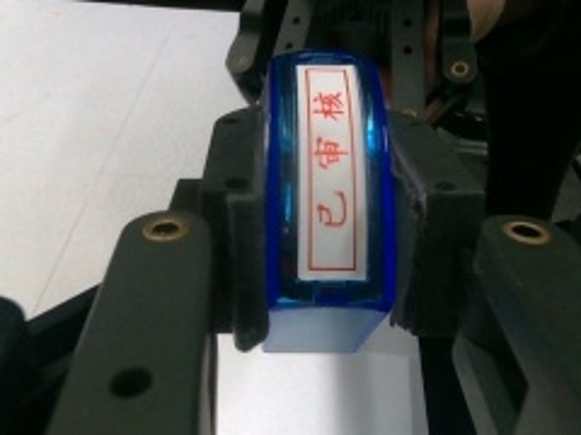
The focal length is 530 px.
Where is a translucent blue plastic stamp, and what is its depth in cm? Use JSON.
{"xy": [328, 167], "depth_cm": 9.9}
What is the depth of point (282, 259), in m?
0.10
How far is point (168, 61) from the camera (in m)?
0.45
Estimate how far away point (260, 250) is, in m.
0.09
